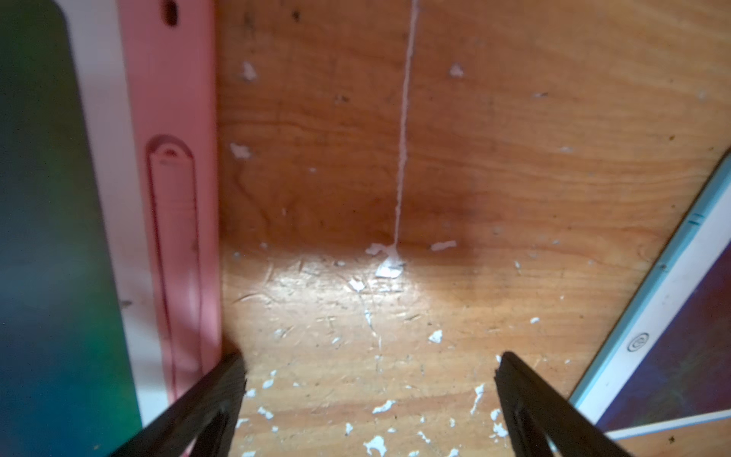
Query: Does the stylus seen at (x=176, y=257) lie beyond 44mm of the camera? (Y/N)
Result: Y
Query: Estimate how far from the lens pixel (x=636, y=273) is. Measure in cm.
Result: Roughly 12cm
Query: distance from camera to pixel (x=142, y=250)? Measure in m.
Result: Roughly 0.07m
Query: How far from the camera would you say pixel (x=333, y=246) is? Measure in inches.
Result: Roughly 3in
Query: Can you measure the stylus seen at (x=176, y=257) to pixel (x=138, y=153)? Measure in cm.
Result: Roughly 3cm
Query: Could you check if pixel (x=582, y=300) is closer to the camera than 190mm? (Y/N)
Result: Y
